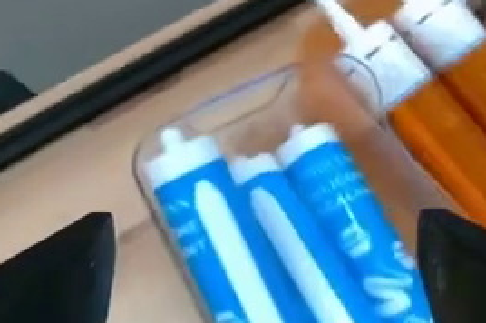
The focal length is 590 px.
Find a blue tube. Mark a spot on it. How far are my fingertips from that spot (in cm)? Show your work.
Where the fingertips would meet: at (270, 240), depth: about 11.0 cm
Blue tube: at (234, 267), depth: about 33.4 cm
Forward = object depth - fingertip depth = 33.4 - 11.0 = 22.4 cm
Right of the fingertips: about 0.0 cm
Down from the fingertips: about 5.5 cm
Straight-line distance = sqrt(forward^2 + right^2 + down^2) = sqrt(22.4^2 + 0.0^2 + 5.5^2) = 23.1 cm
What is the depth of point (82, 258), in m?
0.087
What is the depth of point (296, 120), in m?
0.485
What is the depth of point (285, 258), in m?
0.372
